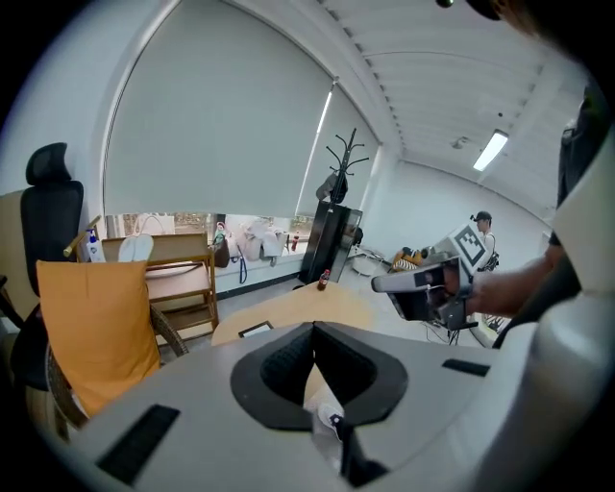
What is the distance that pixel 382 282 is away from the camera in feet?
0.634

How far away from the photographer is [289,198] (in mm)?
1550

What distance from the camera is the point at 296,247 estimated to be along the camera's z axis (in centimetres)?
186.1

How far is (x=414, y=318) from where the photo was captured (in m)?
0.205

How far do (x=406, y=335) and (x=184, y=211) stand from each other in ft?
8.270

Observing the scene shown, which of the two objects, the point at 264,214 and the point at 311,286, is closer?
the point at 311,286

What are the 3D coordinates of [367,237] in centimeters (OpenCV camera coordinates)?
(139.3, -24.4, 337.0)

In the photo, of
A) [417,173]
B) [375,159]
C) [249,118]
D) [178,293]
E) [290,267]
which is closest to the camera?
[178,293]

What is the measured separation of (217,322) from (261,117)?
5.394 ft

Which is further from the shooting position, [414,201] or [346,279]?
[414,201]

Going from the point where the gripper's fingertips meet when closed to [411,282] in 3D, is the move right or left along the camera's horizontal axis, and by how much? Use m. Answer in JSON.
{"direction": "right", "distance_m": 0.132}

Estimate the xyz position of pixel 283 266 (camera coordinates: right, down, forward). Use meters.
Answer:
(-0.297, 0.216, 1.642)

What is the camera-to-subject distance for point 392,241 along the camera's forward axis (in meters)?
3.409

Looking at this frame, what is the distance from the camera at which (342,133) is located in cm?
163.3

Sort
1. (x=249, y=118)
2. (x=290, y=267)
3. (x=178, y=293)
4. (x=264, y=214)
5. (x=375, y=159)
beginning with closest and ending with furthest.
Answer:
1. (x=178, y=293)
2. (x=249, y=118)
3. (x=264, y=214)
4. (x=290, y=267)
5. (x=375, y=159)

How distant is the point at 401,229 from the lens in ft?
10.690

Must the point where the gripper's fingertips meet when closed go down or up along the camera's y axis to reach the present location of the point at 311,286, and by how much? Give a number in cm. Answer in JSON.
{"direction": "down", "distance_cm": 23.0}

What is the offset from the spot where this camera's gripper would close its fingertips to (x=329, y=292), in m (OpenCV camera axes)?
(0.131, 0.271, 0.910)

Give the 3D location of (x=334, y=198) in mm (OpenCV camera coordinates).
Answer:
(227, -451, 1272)

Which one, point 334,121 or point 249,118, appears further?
point 334,121

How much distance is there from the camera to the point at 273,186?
134.8 centimetres

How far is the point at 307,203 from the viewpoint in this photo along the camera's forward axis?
176.8cm

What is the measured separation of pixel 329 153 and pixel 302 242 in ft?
4.104

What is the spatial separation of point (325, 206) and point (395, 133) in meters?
2.373

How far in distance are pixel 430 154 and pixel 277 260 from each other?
3.866 m

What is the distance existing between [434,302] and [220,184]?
1.359 m

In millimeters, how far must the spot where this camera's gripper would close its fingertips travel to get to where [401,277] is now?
140
